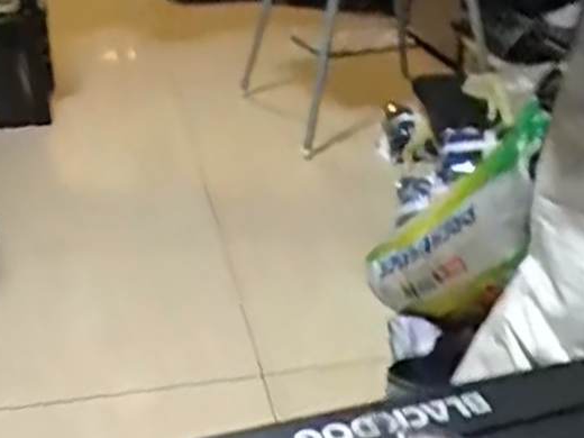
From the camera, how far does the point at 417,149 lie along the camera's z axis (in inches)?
83.67

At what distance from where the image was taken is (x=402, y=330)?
1.435 metres

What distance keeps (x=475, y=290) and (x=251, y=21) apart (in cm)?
165.0

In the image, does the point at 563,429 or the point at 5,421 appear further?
the point at 5,421

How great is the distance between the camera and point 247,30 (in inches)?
109.12

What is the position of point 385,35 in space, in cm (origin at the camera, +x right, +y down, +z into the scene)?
(32.0, -62.6, 282.4)

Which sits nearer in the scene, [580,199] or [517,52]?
[580,199]

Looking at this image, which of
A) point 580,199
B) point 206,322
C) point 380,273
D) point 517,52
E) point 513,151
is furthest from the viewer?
point 517,52

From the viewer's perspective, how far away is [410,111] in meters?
2.282

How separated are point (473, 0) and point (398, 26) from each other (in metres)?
0.568

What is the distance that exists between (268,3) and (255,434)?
211.5cm

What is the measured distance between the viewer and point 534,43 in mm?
2138

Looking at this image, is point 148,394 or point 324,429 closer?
point 324,429

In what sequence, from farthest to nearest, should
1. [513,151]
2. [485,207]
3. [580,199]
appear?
[485,207] > [513,151] > [580,199]

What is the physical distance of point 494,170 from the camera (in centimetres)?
112.9

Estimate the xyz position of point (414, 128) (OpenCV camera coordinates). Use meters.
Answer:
(0.330, -0.243, 2.223)

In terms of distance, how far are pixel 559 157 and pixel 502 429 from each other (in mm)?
416

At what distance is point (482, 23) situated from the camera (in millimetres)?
2187

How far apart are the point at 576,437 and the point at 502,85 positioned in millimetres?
1659

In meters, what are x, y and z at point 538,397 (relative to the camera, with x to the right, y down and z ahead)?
(0.190, 0.137, 0.641)

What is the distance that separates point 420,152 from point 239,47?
2.998 feet

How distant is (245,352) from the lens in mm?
1356

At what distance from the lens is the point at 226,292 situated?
4.250 ft
